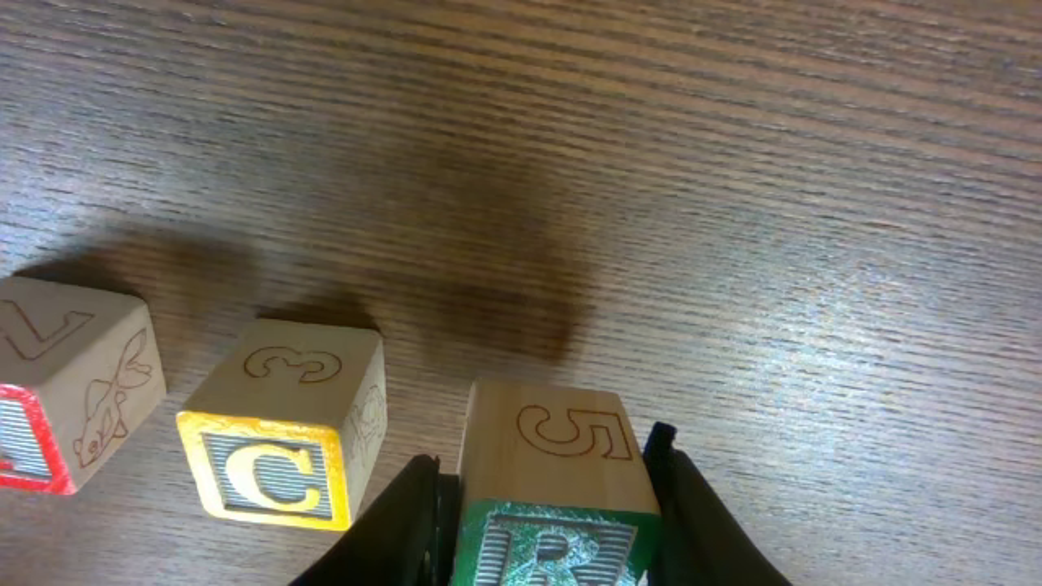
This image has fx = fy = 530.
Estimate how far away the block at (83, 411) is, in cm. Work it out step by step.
Physical span ≈ 4.0 cm
Endpoints: (83, 288), (83, 485)
Span in the image = 485 - 288 = 197 px
Depth = focal length · physical span / span in the image = 530 · 4.0 / 197 = 10.8 cm
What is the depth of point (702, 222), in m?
0.102
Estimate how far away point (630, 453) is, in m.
0.087
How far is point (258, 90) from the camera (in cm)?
9.3
